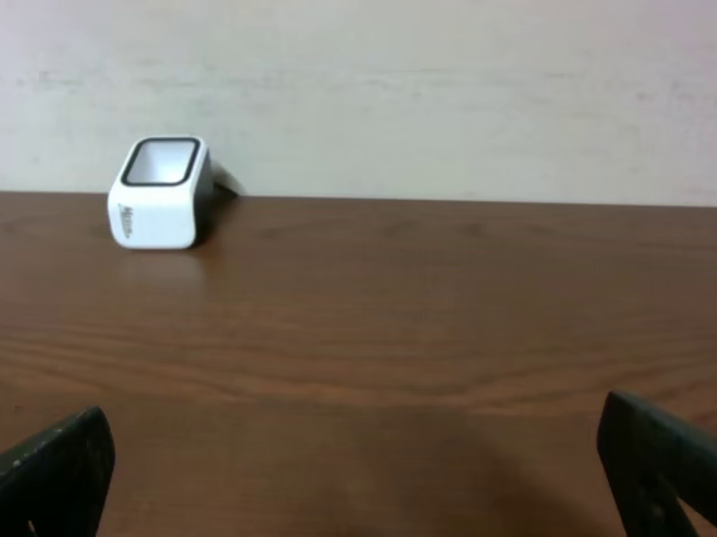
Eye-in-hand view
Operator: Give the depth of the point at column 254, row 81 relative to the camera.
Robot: about 54.8 centimeters
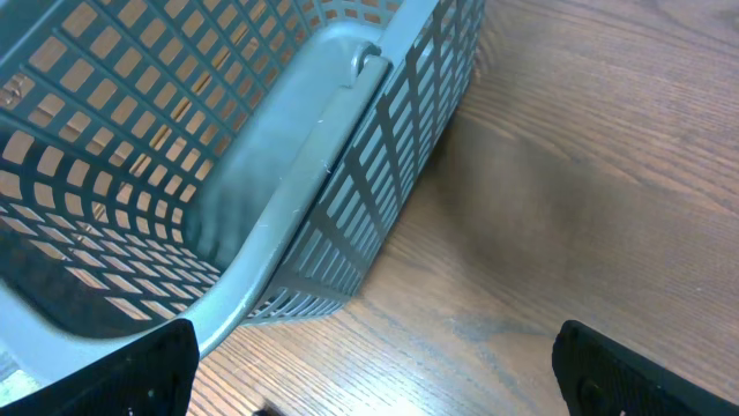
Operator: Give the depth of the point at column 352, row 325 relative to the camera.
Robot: about 39.0 centimeters
